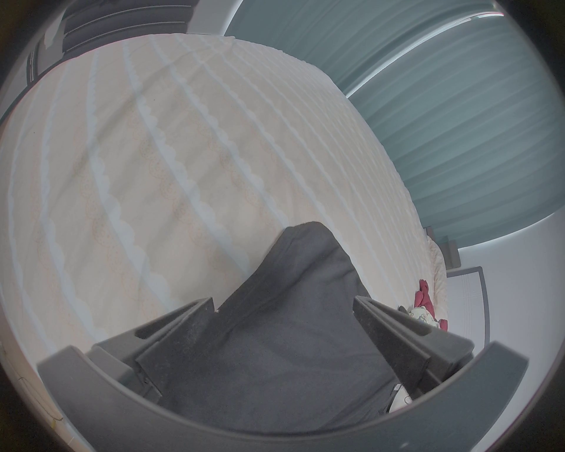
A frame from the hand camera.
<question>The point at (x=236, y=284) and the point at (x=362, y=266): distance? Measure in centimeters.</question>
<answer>That's roughly 24cm.</answer>
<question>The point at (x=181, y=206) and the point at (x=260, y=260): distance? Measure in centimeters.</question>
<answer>That's roughly 10cm.</answer>
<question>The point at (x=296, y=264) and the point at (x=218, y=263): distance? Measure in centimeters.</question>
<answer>That's roughly 9cm.</answer>
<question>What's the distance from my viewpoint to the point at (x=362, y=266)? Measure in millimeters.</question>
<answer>The depth is 274mm.</answer>
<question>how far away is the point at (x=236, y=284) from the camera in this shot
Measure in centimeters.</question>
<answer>14cm, roughly.</answer>
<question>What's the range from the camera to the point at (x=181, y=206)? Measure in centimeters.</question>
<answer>Somewhere near 13cm.</answer>
